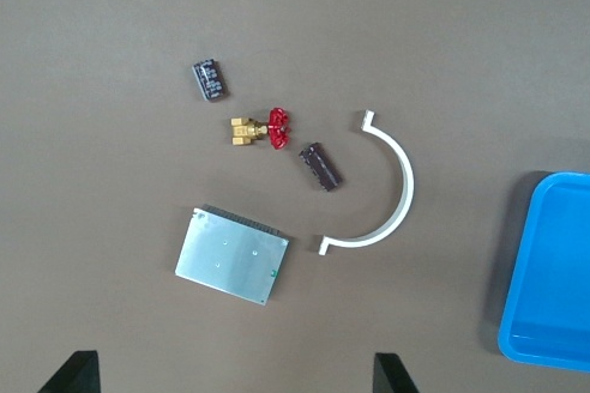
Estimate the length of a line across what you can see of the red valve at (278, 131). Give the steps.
Actual span ≈ 5.0 cm
Edge pixels: (278, 108), (278, 149)
Apparent span = 149 - 108 = 41 px
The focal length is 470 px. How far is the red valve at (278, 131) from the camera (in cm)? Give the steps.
Distance from the camera = focal length × actual span / apparent span = 470 × 5.0 / 41 = 57.3 cm
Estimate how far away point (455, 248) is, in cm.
63.2
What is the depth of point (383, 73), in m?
0.593
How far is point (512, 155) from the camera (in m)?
0.602
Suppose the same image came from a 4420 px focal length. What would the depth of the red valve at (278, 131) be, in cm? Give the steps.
Distance from the camera = focal length × actual span / apparent span = 4420 × 5.0 / 41 = 539.0 cm
